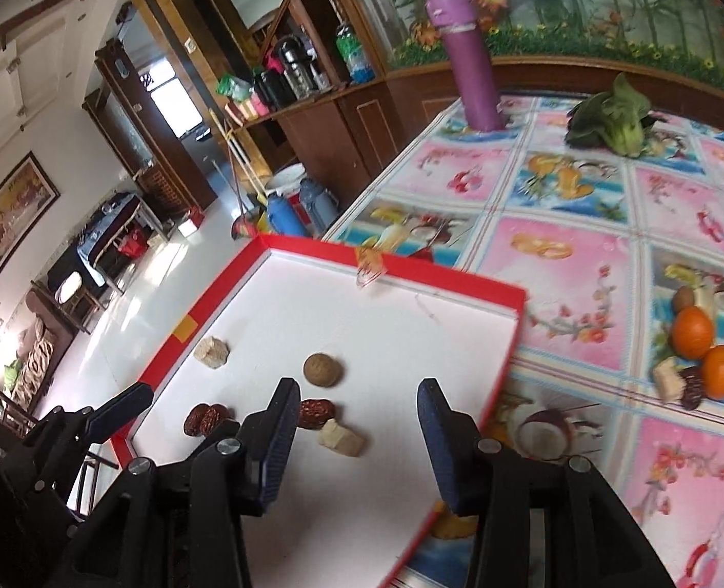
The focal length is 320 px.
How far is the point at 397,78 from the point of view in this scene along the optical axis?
3.728 feet

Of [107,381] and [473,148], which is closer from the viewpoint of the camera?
[473,148]

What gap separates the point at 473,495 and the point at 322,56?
1.64 m

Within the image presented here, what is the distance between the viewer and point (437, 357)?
0.20 metres

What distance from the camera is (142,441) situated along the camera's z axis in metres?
0.22

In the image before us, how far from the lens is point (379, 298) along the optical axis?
245 millimetres

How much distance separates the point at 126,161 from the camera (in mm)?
3286

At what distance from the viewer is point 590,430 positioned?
0.13 meters

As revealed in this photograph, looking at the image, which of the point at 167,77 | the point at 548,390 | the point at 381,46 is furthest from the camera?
the point at 167,77

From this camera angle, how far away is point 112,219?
255.5 centimetres

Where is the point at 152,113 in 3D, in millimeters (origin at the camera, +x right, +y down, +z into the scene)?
(-2235, -1964, 2419)

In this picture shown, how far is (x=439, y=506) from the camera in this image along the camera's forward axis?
4.60 inches

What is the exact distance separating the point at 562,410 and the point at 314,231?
1771mm

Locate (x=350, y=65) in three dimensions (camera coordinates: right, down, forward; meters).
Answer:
(-0.047, -1.024, 1.143)

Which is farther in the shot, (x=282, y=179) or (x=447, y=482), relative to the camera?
(x=282, y=179)

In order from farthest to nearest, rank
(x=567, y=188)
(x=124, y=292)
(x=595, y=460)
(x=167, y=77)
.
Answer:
(x=167, y=77) → (x=124, y=292) → (x=567, y=188) → (x=595, y=460)

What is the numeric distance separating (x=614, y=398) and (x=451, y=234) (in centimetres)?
19.7

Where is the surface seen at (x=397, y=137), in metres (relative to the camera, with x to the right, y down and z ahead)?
(0.170, -0.755, 1.382)

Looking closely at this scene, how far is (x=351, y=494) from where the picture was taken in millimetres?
152

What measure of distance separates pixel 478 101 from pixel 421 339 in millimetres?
377

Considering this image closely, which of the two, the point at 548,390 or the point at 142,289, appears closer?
the point at 548,390

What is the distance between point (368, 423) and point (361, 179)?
1.51 m

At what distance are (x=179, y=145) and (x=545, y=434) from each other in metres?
3.82
